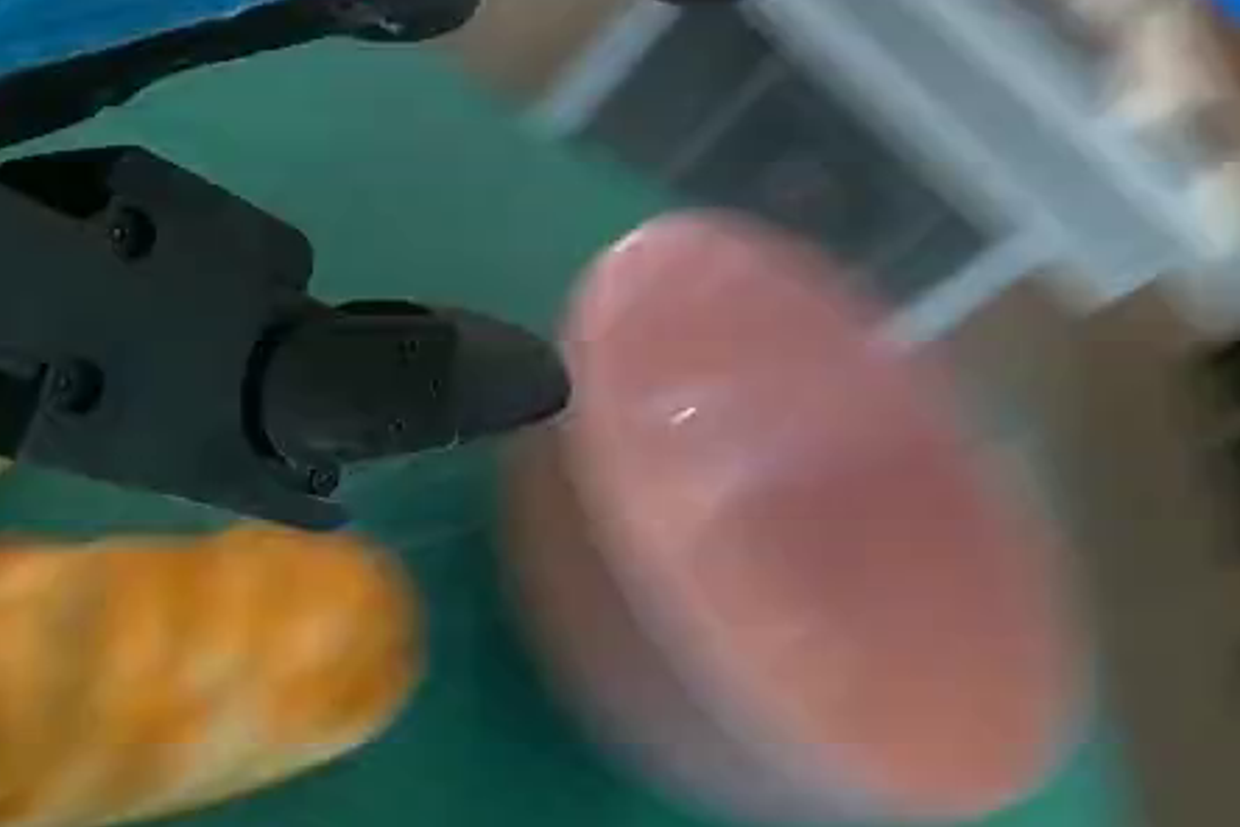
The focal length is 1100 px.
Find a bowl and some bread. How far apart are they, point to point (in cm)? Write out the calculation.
Bowl: at (791, 588), depth ≈ 40.3 cm
Bread: at (115, 683), depth ≈ 22.8 cm
Gap in the image plane ≈ 18.3 cm
Depth gap = 40.3 − 22.8 = 17.5 cm
Straight-line distance = √(gap in the image plane² + depth gap²) = √(18.3² + 17.5²) = 25.3 cm
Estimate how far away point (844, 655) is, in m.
0.38
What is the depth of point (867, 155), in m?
1.36
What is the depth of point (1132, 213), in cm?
111.2
